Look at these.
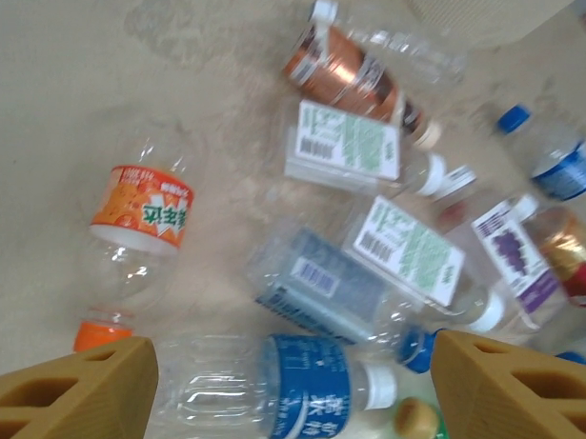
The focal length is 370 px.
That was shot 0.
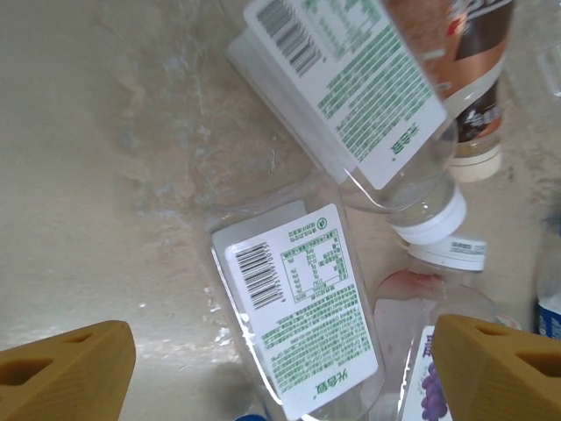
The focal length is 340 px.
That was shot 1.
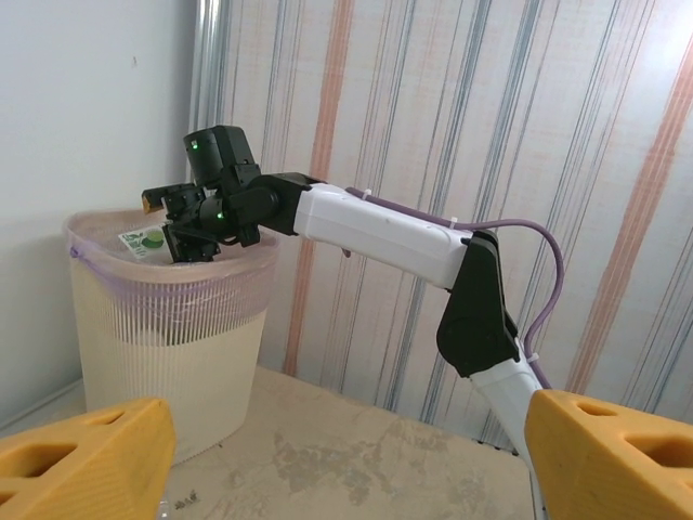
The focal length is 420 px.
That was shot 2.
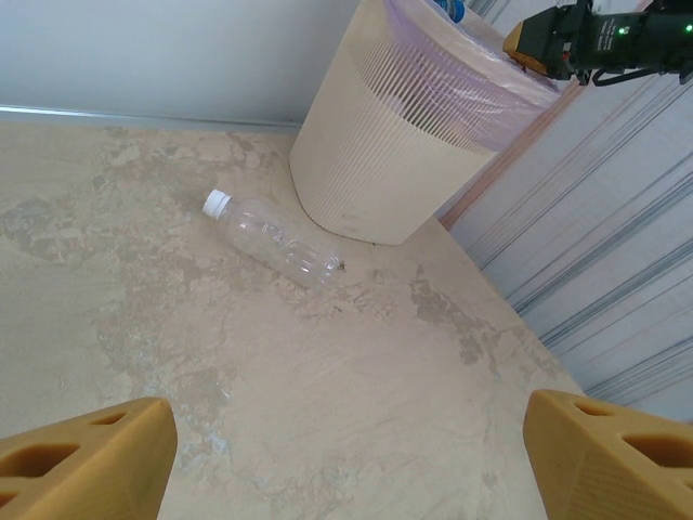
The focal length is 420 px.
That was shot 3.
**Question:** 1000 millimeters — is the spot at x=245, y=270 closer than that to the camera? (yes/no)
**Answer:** Yes

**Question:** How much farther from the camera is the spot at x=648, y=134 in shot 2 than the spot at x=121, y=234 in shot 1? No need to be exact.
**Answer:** 455 millimeters

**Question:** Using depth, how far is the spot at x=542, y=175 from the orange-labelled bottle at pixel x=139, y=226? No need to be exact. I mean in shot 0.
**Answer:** About 418 millimeters

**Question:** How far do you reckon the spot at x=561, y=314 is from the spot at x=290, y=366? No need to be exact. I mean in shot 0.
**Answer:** About 323 millimeters

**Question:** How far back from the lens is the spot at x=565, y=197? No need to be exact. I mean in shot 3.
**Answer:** About 722 millimeters

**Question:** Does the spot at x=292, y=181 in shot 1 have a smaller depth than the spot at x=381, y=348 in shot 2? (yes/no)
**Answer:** Yes

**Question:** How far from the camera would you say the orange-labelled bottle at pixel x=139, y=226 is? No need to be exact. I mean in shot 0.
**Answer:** About 220 millimeters

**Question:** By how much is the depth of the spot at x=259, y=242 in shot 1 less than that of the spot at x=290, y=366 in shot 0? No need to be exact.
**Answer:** 91 millimeters

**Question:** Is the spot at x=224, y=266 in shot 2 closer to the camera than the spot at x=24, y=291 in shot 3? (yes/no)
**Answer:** No

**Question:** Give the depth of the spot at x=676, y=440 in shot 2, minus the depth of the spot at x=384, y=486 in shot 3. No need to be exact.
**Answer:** -327 millimeters

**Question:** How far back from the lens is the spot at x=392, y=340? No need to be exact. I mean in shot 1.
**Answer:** About 192 millimeters

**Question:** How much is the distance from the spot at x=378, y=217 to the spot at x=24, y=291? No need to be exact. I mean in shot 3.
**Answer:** About 411 millimeters

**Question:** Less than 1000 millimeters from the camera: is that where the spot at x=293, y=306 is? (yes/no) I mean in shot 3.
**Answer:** Yes

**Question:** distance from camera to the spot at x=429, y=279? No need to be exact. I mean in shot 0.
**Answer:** About 299 millimeters

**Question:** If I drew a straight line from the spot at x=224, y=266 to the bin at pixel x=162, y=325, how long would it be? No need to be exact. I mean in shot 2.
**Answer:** About 96 millimeters

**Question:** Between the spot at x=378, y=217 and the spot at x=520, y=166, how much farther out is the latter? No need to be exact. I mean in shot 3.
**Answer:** About 166 millimeters

